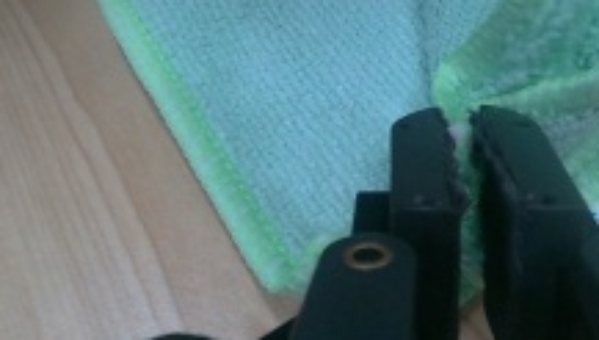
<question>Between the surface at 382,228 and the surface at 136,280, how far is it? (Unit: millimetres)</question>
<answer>78</answer>
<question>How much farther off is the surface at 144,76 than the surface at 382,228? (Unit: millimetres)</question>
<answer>62</answer>
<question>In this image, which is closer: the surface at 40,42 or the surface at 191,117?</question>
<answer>surface at 191,117</answer>
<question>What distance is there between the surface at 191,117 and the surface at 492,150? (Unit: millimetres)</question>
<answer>66</answer>
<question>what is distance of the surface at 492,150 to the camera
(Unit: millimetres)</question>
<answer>82</answer>
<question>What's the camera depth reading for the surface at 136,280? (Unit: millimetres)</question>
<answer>141</answer>
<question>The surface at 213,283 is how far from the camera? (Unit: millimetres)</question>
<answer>133</answer>
